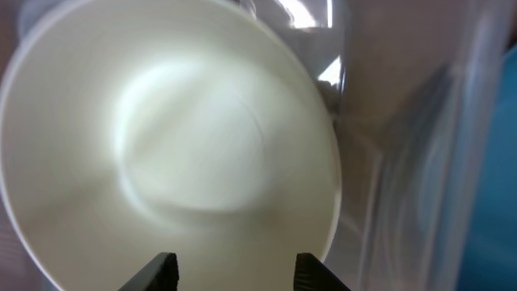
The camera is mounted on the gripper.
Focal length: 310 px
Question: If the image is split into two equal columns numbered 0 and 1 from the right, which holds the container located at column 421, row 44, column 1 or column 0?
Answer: Column 0.

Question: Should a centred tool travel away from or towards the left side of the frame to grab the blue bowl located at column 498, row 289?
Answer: Away from.

